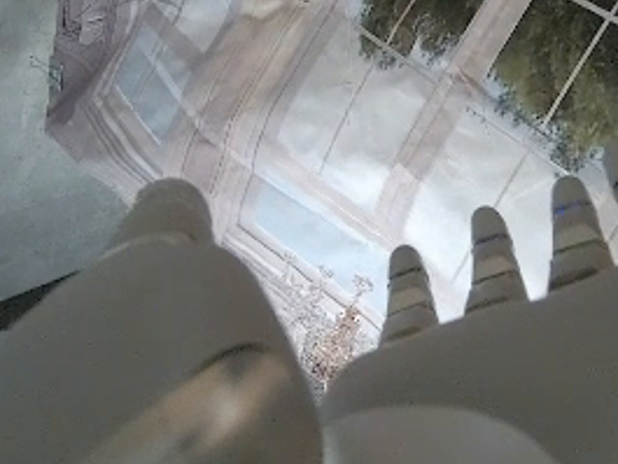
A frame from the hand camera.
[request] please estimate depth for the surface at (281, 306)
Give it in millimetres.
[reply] 757 mm
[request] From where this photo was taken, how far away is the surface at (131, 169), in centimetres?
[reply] 85.3 cm
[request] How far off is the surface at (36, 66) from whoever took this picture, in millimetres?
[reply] 1181 mm
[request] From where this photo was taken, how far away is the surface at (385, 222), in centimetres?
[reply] 58.0 cm
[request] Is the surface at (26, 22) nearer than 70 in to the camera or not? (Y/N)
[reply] Y
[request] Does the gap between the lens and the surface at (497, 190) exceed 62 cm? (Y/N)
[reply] N
